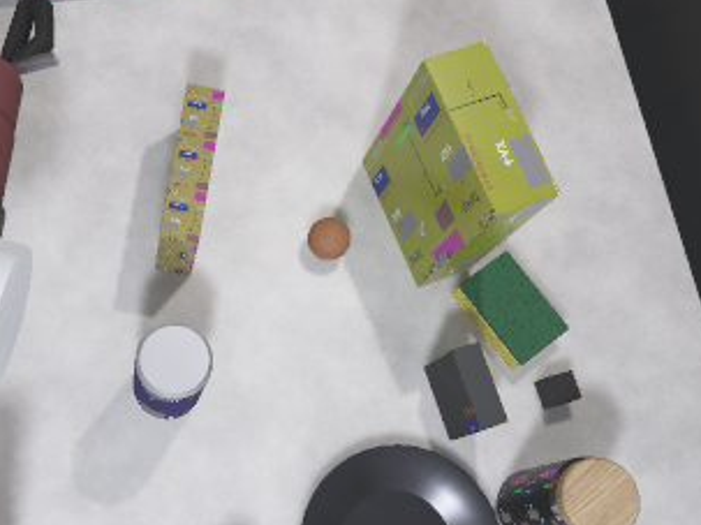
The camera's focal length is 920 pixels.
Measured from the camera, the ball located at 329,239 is 905 millimeters away.
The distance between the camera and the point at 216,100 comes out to 864 millimeters.
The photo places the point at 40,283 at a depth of 863 millimeters.
